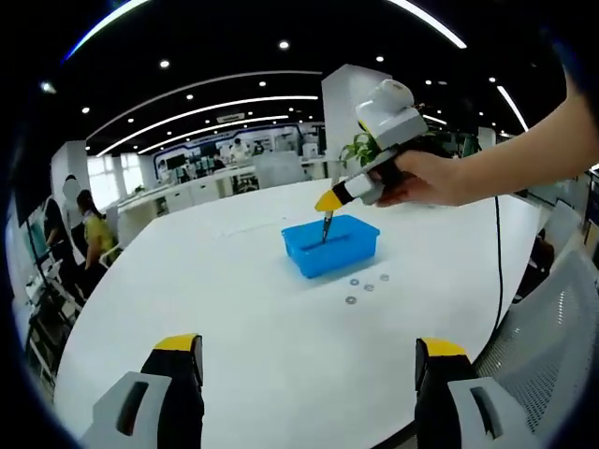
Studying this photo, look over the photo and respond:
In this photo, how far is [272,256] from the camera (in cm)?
42.1

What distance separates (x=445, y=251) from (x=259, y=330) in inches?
16.15

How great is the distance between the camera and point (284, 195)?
0.916m

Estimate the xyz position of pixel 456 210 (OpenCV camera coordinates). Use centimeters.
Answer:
(55.4, -12.0, 59.1)

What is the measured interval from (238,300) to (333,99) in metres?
3.688

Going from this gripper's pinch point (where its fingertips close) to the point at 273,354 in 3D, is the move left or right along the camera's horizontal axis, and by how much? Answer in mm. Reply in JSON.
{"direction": "left", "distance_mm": 48}

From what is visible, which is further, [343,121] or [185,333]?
[343,121]

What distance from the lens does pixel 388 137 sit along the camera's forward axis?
0.175 meters

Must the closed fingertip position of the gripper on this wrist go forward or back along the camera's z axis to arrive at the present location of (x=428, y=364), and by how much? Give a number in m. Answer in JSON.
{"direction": "back", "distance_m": 0.049}

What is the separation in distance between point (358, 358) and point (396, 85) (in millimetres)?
309

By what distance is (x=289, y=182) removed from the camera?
1.737m

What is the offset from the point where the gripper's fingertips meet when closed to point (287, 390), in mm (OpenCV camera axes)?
(-27, 101, 52)

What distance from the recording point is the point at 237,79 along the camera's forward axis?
2.688 metres

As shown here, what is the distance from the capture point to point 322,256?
1.079ft

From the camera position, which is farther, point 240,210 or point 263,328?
point 240,210

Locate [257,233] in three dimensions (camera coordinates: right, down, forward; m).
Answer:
(-0.147, -0.026, 0.541)

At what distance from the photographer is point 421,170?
0.175 metres

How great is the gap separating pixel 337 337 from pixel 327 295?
8.3cm

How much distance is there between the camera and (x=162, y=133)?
3838 mm

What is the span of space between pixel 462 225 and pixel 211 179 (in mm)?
2639

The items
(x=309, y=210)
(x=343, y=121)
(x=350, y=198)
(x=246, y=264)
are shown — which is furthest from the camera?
(x=343, y=121)

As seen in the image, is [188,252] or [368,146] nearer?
[188,252]

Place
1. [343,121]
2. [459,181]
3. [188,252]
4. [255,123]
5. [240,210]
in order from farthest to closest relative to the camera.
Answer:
[255,123] > [343,121] > [240,210] > [188,252] > [459,181]

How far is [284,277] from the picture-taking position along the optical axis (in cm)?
35.3

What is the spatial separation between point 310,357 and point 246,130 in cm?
566.5

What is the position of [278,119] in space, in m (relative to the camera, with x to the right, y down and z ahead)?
(-0.907, -3.541, 4.811)

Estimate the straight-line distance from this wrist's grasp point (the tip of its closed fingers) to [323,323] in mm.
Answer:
148
